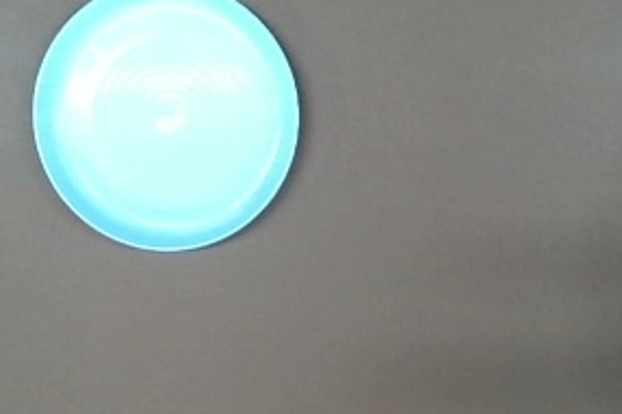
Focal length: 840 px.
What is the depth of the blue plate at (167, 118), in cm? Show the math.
True size ≈ 18.6 cm
Opposite edges: (33, 114), (300, 114)
Apparent size = 300 − 33 = 267 px
Distance from the camera = focal length × true size ÷ apparent size = 840 × 18.6 ÷ 267 = 58.5 cm
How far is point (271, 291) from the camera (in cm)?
61.4
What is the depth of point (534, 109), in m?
0.587
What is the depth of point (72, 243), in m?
0.614
